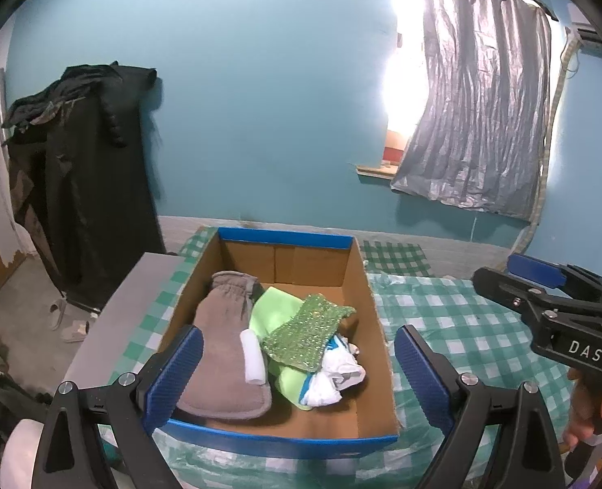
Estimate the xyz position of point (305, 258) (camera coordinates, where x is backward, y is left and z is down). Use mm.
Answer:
(-418, -7, 23)

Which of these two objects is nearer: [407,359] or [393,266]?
[407,359]

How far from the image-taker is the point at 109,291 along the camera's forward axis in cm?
90.8

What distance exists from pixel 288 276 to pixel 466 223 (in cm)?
114.3

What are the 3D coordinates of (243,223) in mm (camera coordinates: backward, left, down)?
(-1208, 283, -105)

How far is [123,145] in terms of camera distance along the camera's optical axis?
80.1 cm

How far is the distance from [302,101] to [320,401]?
98.7 centimetres

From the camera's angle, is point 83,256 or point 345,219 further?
point 345,219

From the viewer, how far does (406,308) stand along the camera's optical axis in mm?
420

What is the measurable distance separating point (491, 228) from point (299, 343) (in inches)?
54.88

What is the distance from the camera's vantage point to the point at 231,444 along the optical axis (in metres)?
0.167

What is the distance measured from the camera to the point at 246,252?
414 millimetres

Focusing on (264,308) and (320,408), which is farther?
(264,308)

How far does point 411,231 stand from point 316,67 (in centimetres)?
87.9

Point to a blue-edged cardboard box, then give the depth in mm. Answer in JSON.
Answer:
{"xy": [287, 439], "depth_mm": 148}

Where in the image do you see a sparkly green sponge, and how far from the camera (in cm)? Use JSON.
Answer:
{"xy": [307, 334], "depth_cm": 27.8}

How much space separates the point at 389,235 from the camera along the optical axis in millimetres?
1190

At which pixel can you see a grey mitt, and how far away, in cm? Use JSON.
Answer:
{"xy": [226, 340], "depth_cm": 25.7}

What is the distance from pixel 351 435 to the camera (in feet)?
0.757

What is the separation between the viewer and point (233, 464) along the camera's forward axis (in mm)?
189
